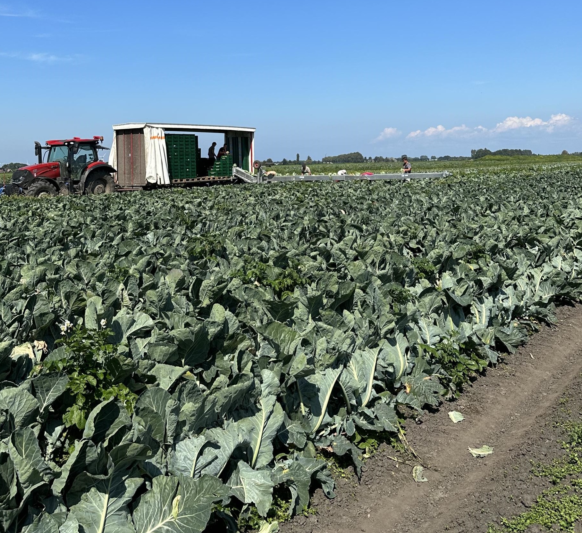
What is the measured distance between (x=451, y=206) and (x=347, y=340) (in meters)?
7.83

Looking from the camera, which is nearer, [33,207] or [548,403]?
[548,403]

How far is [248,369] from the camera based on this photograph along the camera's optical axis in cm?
355

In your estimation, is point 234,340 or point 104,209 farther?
point 104,209

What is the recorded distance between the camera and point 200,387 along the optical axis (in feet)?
10.8

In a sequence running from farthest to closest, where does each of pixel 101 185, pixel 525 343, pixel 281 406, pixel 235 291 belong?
1. pixel 101 185
2. pixel 525 343
3. pixel 235 291
4. pixel 281 406

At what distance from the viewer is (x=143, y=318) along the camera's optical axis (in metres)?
3.88

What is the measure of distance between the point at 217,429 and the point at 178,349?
710 millimetres

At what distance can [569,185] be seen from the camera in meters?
17.3

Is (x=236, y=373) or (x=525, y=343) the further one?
(x=525, y=343)

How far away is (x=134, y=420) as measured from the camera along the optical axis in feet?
9.12

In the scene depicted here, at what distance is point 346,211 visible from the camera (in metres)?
10.9

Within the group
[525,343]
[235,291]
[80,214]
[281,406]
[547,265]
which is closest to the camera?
[281,406]

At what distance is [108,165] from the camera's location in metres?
20.9

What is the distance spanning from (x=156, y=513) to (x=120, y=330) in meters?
1.52

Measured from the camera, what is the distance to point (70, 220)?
30.4ft

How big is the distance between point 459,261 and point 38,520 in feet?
18.1

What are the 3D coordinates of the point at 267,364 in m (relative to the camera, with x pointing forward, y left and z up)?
(3.66, 0.15, -0.65)

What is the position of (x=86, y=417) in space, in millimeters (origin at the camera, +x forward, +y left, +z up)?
(2904, 1085, -802)

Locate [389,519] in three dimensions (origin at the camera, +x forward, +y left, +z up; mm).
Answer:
(3330, -596, -1533)

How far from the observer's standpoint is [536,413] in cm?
472

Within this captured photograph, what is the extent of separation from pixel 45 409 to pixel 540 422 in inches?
145

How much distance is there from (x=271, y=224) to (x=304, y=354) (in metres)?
5.10
